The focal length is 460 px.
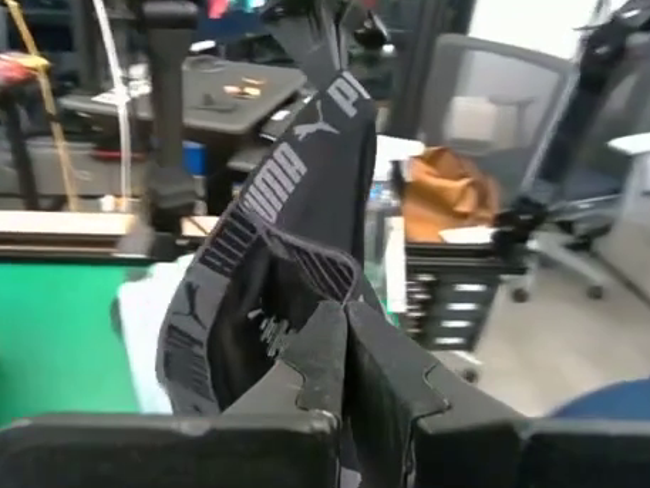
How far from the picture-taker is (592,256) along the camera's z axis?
257.9cm

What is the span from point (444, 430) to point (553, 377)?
198.6cm

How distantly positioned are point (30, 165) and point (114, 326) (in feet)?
6.189

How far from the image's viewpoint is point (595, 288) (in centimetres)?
223.4

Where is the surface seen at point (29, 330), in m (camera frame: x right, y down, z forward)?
(-0.406, 0.119, 0.597)

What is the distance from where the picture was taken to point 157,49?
1.850 feet

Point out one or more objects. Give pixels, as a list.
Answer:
- waistband (322, 272)

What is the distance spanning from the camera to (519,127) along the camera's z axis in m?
1.373

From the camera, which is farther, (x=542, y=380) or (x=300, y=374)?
(x=542, y=380)

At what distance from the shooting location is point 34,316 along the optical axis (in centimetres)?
61.9

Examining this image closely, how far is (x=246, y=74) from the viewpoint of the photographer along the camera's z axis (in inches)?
53.65

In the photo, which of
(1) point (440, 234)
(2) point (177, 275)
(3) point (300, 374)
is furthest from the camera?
(1) point (440, 234)

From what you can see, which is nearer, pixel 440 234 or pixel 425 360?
pixel 425 360

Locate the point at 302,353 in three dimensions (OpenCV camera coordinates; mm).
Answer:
(-4, 18, 77)

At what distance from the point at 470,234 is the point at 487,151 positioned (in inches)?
14.75

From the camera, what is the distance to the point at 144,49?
0.564m

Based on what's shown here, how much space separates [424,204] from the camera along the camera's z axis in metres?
1.413

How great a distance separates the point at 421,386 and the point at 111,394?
0.560 metres
